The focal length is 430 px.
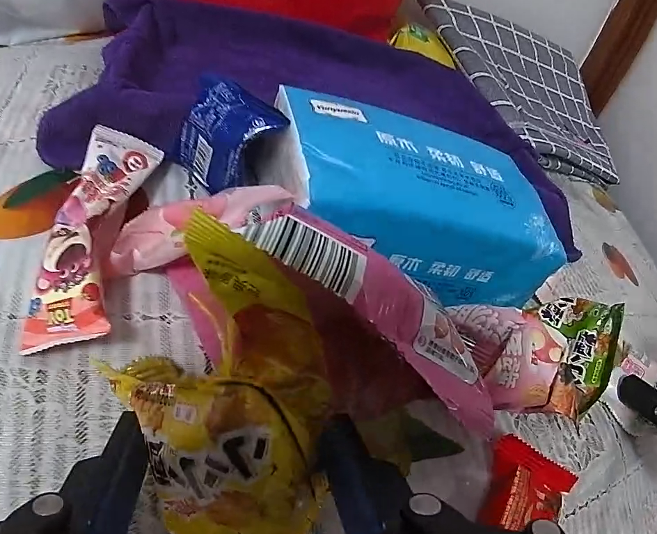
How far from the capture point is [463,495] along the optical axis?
0.508 feet

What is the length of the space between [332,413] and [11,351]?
117 mm

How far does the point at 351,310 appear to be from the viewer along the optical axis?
0.375 feet

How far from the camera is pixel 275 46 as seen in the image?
35.9 centimetres

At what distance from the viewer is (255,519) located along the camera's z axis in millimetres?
98

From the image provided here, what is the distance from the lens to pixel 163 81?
0.872 feet

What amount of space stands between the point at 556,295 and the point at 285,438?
0.263 metres

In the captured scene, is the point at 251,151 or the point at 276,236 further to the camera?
the point at 251,151

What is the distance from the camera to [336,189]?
15.7cm

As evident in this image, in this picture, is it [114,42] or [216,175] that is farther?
[114,42]

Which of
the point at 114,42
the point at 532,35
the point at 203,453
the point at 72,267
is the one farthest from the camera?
the point at 532,35

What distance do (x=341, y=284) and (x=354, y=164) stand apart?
0.239 ft

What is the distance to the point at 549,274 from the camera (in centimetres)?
21.7

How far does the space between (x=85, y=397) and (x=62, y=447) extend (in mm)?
21

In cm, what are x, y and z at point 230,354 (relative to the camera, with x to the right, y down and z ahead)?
(-2.9, 2.6, 12.4)

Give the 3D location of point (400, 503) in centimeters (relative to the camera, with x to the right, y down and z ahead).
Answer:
(1.7, 4.7, 7.6)

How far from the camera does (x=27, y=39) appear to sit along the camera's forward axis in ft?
0.882

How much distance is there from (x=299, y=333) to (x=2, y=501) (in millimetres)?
110

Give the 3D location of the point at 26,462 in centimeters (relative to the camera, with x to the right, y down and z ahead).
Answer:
(-9.5, 6.2, 10.1)

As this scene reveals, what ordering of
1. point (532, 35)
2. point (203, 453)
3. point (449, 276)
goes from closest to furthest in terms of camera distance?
point (203, 453) → point (449, 276) → point (532, 35)

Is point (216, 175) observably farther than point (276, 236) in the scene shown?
Yes

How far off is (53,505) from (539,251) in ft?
0.722

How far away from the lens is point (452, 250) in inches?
7.40
